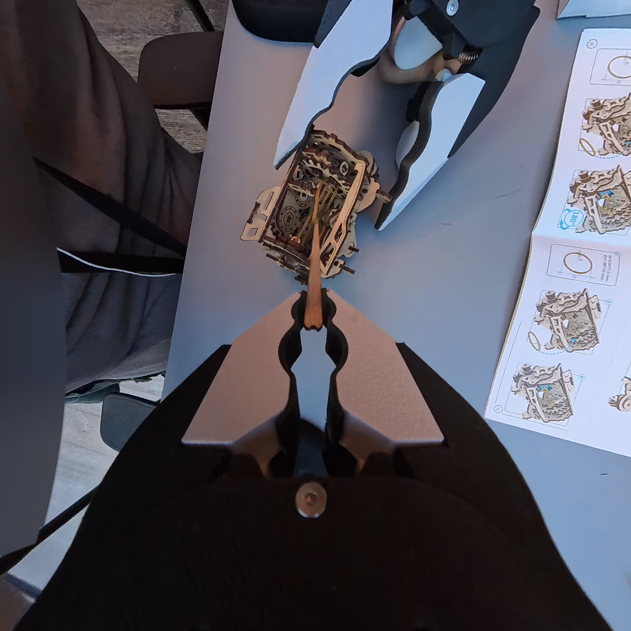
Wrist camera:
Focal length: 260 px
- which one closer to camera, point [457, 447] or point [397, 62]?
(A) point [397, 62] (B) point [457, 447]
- B
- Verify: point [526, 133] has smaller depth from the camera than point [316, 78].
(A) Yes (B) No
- B
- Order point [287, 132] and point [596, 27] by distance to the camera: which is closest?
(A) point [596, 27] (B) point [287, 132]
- B
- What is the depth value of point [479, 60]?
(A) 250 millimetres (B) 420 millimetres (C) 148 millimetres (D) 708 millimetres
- C
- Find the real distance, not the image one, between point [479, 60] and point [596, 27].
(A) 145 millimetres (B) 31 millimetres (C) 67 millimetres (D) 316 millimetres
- A
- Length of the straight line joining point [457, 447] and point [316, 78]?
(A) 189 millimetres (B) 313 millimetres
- A
